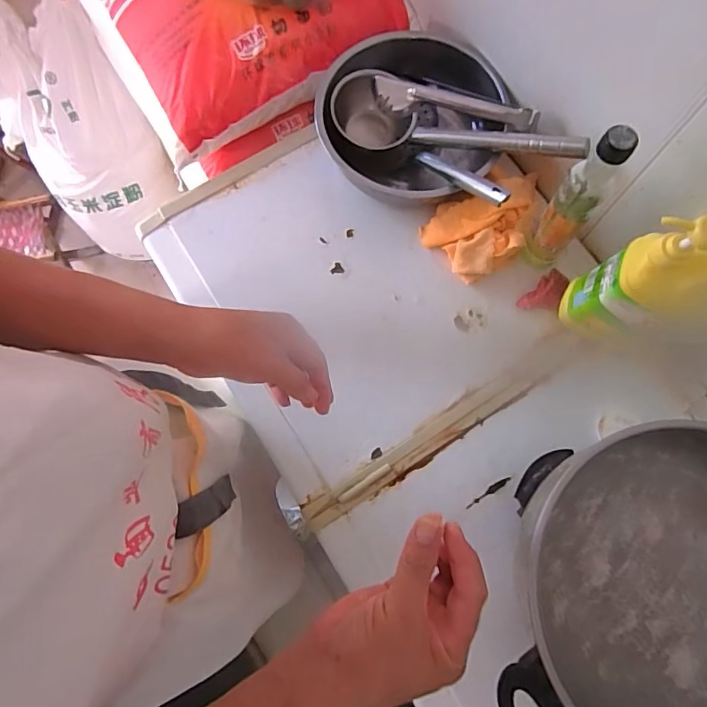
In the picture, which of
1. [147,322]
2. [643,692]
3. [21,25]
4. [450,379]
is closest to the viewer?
[147,322]

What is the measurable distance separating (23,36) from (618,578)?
1550mm

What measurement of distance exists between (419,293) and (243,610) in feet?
1.510

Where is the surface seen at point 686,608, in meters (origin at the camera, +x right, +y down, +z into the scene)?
(0.319, 0.244, 0.462)

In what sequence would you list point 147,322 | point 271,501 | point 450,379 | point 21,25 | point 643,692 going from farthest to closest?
point 21,25 > point 271,501 > point 450,379 > point 643,692 > point 147,322

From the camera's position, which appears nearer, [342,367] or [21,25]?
[342,367]

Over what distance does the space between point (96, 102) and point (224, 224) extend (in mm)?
772

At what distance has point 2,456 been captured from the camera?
178 millimetres

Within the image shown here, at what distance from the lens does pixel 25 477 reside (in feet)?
0.629

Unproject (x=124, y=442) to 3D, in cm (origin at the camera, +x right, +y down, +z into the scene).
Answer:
(-14.1, 5.5, 29.6)

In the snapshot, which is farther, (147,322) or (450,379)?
(450,379)

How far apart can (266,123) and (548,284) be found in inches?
20.01

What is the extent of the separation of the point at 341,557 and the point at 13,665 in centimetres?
43.2

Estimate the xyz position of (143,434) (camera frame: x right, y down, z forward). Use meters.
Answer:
(-0.139, 0.053, 0.319)

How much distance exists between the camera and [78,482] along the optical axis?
0.793 ft

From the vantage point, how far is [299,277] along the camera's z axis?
68.8 centimetres

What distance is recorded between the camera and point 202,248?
70.3 centimetres

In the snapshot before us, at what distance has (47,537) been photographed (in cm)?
21.1

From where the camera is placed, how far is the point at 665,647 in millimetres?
453

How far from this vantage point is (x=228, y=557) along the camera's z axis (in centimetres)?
55.5

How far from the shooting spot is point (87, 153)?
1.237m

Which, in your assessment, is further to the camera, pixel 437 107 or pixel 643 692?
pixel 437 107

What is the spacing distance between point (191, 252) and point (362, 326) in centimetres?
27.3
